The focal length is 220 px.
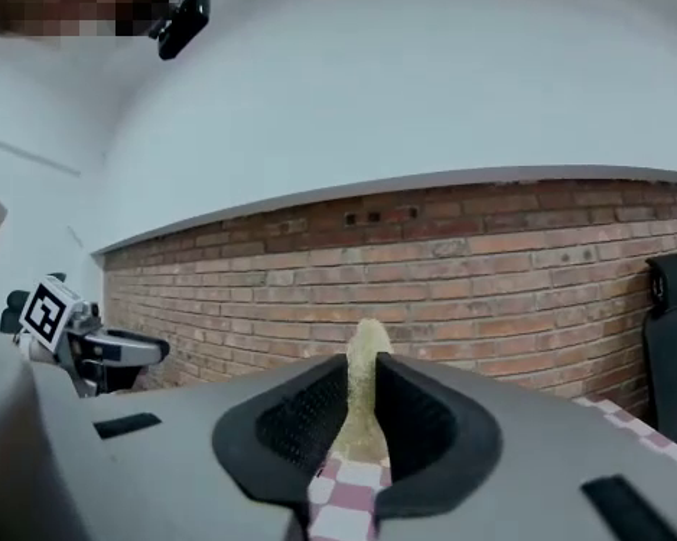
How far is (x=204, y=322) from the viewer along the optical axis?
3.029 feet

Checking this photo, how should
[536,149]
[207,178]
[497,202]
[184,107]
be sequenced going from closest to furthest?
[536,149] < [497,202] < [207,178] < [184,107]

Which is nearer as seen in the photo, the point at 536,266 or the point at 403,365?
the point at 403,365

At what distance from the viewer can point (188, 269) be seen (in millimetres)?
983

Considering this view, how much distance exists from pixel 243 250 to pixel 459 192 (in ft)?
2.670

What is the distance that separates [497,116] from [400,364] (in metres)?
0.679

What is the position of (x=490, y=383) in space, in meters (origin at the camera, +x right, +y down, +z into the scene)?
(0.056, 0.044, 0.067)

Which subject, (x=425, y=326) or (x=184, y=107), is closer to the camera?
(x=425, y=326)

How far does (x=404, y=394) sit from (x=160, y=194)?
1246mm

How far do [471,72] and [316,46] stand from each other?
0.589 m

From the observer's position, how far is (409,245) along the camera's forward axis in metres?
0.625

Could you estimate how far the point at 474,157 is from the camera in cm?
43.9

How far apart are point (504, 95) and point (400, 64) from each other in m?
0.339

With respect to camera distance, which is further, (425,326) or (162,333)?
(162,333)

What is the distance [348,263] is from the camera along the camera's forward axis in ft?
2.260

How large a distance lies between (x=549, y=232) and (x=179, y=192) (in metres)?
1.375

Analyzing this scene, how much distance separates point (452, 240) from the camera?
58.2 centimetres

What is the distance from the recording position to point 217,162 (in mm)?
725

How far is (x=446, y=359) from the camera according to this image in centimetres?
57.3

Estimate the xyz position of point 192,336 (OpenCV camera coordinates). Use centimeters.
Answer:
(-70.0, 32.7, 95.3)

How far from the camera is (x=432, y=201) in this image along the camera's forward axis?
0.604 m

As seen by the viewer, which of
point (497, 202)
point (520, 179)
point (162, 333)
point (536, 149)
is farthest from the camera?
point (162, 333)

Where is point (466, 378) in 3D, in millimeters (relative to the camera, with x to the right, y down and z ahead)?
(50, 44, 75)
